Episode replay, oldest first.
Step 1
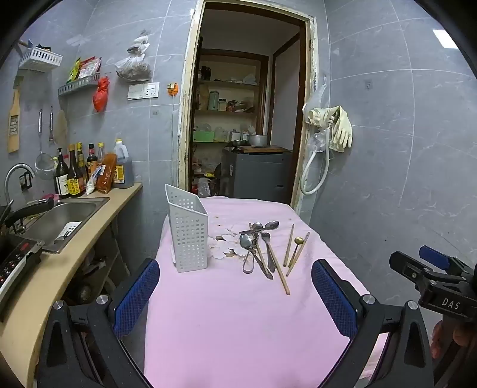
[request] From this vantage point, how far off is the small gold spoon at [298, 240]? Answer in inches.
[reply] 20.7
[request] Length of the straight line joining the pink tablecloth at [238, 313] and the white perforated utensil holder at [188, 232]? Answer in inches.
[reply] 7.1
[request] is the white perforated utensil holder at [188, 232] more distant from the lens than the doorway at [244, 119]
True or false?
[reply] False.
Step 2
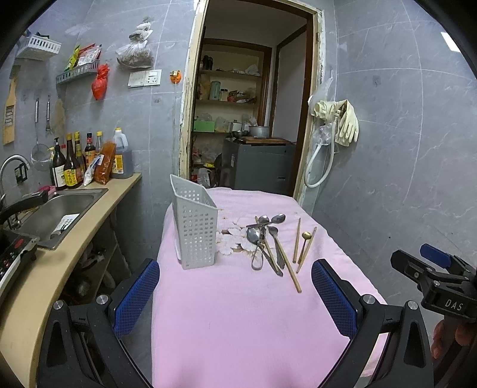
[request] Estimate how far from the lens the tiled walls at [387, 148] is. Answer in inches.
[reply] 22.1
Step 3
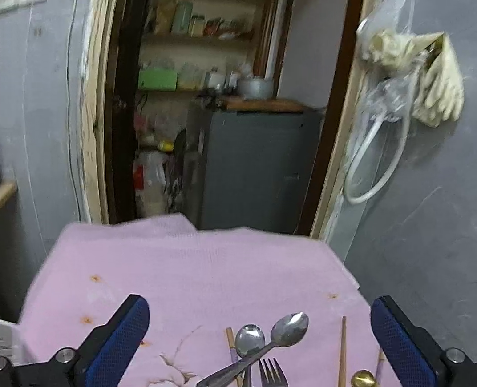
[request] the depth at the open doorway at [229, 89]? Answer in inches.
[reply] 51.5
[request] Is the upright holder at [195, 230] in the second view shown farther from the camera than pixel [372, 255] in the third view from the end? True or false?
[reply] False.
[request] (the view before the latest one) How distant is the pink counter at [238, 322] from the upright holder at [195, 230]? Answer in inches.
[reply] 7.0
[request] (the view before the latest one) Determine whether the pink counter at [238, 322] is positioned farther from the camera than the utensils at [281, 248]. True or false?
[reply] False.
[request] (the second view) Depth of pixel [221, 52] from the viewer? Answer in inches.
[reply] 64.7
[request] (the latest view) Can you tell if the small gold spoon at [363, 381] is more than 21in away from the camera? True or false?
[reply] False.
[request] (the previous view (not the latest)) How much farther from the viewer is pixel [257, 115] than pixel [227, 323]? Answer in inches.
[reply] 68.5
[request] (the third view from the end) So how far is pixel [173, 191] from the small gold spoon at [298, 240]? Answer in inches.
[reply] 14.9
